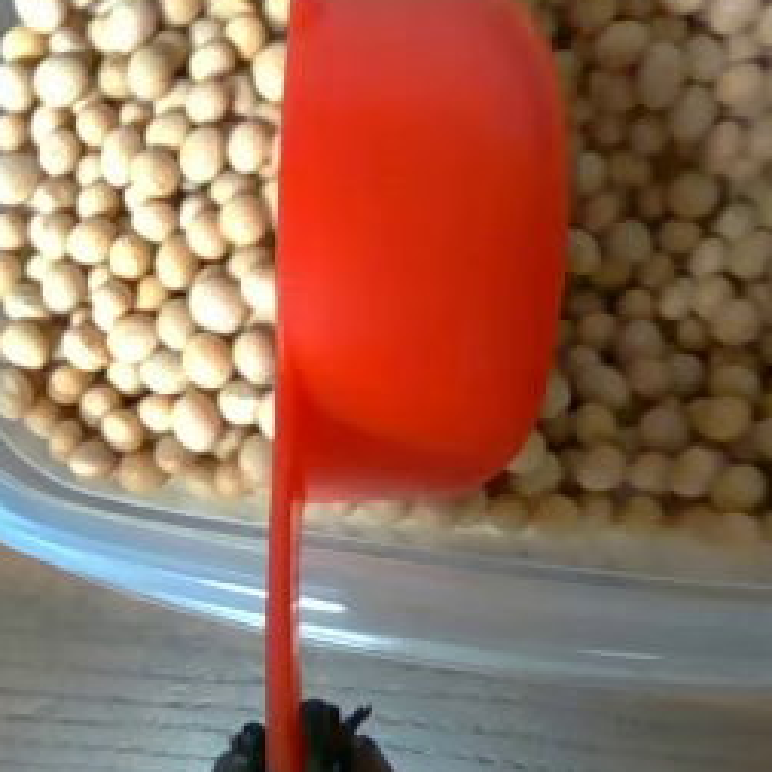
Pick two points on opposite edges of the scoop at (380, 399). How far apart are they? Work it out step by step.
Physical span ≈ 2.8 cm
Edge pixels: (275, 397), (538, 404)
Span in pixels = √((538 − 275)² + (404 − 397)²) = 263 px
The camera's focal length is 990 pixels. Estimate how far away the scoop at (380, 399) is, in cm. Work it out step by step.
Depth = focal length × physical span / span in pixels = 990 × 2.8 / 263 = 10.5 cm
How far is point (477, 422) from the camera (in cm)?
10.5
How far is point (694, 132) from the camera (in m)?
0.138
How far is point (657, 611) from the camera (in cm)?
10.9
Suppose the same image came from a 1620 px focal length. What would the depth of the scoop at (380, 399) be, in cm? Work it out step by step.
Depth = focal length × physical span / span in pixels = 1620 × 2.8 / 263 = 17.2 cm
